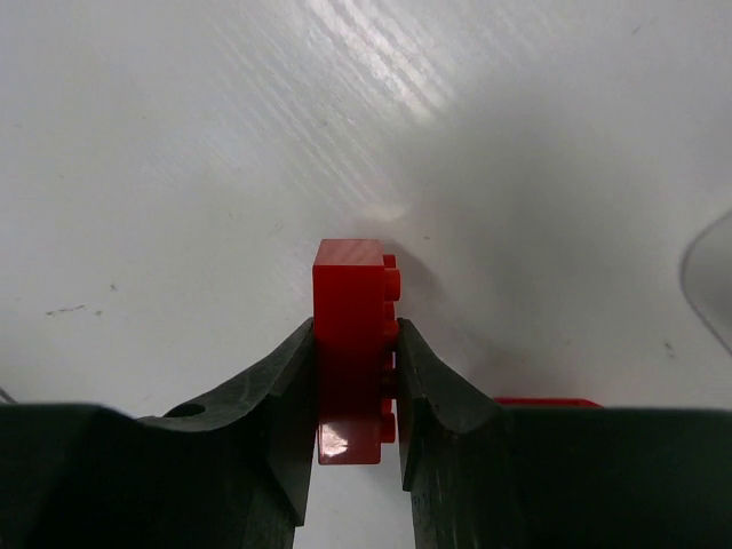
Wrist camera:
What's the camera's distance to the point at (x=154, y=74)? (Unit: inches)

Around 6.3 in

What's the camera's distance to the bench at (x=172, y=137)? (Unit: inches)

Around 6.5 in

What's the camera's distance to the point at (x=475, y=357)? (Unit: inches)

Around 6.7 in

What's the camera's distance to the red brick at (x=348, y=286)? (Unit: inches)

Around 4.7 in

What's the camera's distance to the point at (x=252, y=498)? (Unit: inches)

Around 2.6 in

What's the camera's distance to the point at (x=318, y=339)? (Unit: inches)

Around 4.8 in

